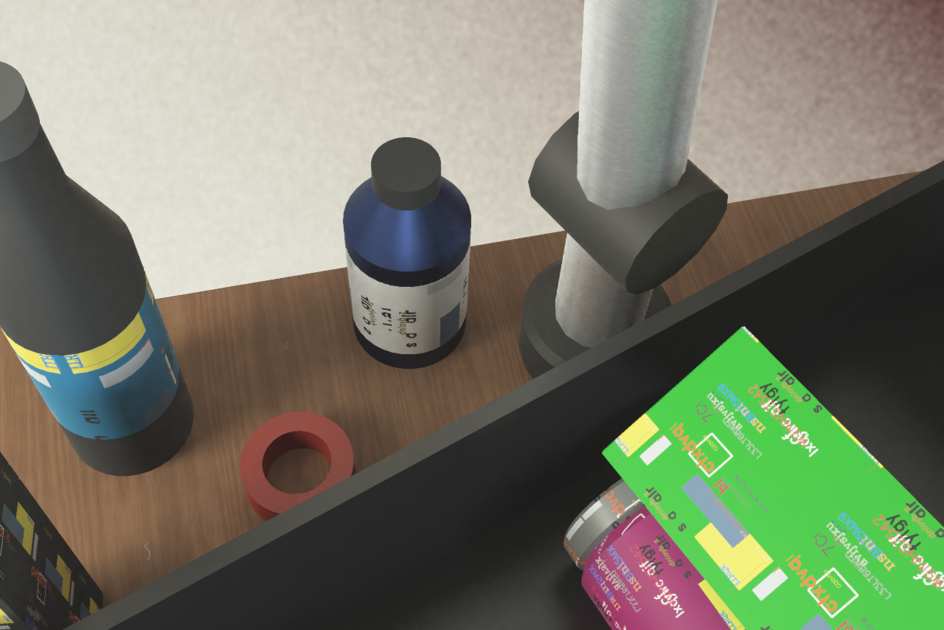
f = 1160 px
Distance of the bottle at (408, 257) from the lens (centimeters)? Format: JSON
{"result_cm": 51.1}
Does the camera see the spot at pixel (37, 146) at a greater distance than the spot at pixel (711, 166)? Format: JSON
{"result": false}
is the spot at pixel (434, 160) further away than 90 cm from cam
Format: JSON
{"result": false}
